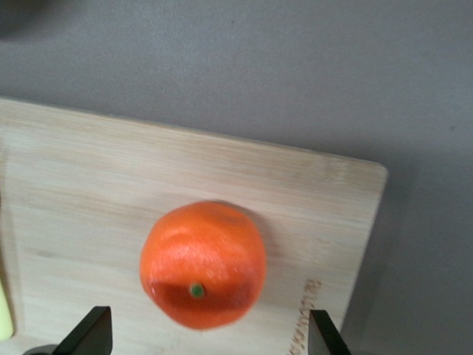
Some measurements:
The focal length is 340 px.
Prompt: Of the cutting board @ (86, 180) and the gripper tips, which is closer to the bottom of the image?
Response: the gripper tips

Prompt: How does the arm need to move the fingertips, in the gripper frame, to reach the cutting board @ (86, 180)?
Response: left by 89 mm, up by 70 mm, forward by 70 mm

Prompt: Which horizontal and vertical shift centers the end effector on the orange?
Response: left by 5 mm, up by 32 mm

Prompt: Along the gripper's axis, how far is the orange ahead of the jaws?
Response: 15 mm

